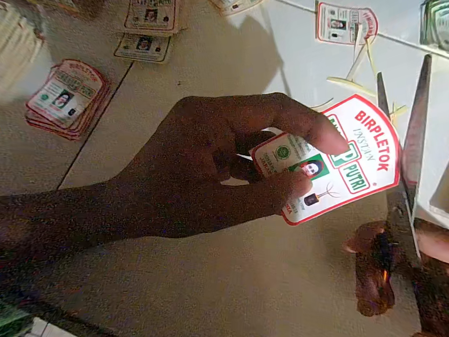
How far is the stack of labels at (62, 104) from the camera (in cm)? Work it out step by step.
Endpoints: (92, 66), (46, 130)
Physical size ≈ 8.0 cm
Size in the image = √((92 − 46)² + (130 − 66)²) = 79 px
Focal length ≈ 190 px
Distance = focal length × physical size ÷ size in the image = 190 × 8.0 ÷ 79 = 19.2 cm
